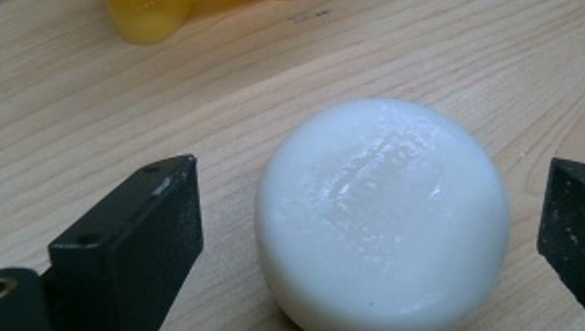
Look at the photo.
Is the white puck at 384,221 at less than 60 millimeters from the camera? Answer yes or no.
No
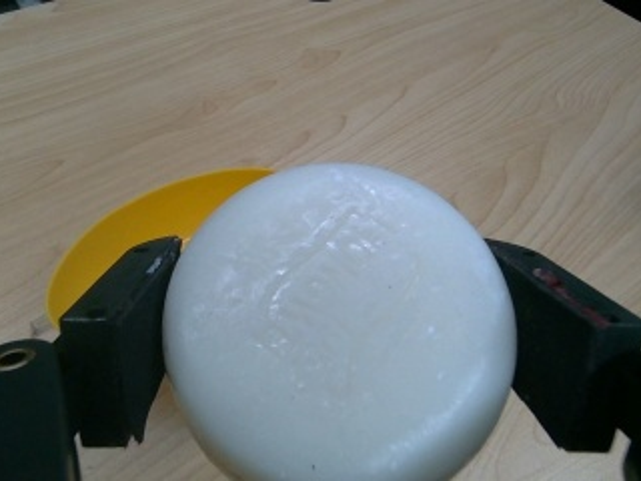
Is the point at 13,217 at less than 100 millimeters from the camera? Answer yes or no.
No
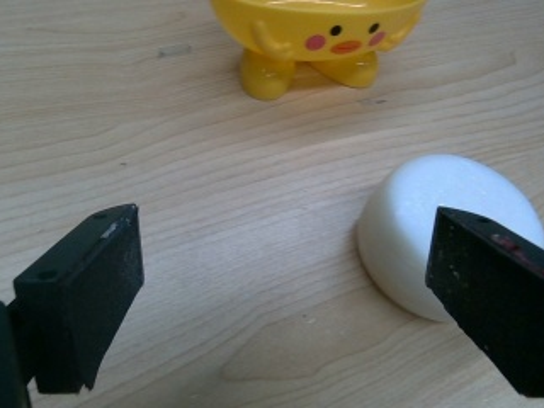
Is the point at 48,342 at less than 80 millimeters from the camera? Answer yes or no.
Yes
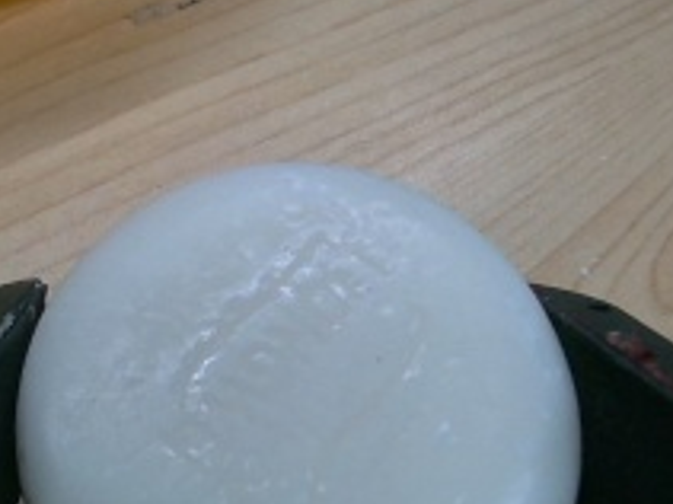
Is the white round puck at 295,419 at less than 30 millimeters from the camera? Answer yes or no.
No
